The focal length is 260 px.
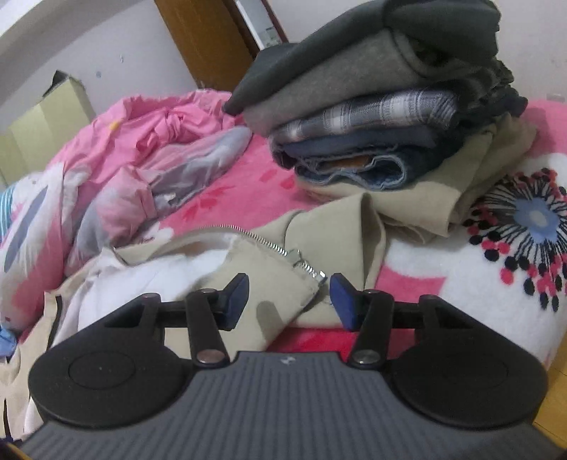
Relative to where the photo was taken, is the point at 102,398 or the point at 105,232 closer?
the point at 102,398

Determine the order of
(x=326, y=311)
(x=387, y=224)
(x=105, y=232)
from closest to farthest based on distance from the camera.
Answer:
(x=326, y=311) < (x=387, y=224) < (x=105, y=232)

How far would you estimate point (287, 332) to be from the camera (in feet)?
0.549

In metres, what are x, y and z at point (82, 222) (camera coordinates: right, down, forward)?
(-0.451, 0.002, 0.447)

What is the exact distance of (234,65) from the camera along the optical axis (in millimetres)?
2099

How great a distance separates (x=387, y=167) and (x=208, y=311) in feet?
0.541

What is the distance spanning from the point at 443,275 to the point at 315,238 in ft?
0.310

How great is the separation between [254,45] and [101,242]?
8.331ft

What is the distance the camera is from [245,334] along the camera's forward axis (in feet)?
0.518

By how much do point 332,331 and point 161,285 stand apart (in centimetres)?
16.4

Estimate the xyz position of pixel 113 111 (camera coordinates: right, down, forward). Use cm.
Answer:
(-55.6, -34.9, 65.3)

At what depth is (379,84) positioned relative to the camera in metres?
0.133

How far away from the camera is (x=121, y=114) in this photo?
2.161ft

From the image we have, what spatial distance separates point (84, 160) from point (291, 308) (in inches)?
26.25

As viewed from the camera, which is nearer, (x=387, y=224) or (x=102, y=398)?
(x=102, y=398)

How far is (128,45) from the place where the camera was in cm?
175.4

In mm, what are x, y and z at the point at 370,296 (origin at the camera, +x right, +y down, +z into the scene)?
(31, 28, 93)

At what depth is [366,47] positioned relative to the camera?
0.118m

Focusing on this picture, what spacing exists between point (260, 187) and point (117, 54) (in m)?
2.564

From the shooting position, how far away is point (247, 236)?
0.711 ft

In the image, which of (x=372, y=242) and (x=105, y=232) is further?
(x=105, y=232)

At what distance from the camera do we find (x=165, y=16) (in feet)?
5.188

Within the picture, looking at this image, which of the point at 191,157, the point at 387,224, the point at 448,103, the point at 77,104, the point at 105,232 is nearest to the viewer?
the point at 448,103
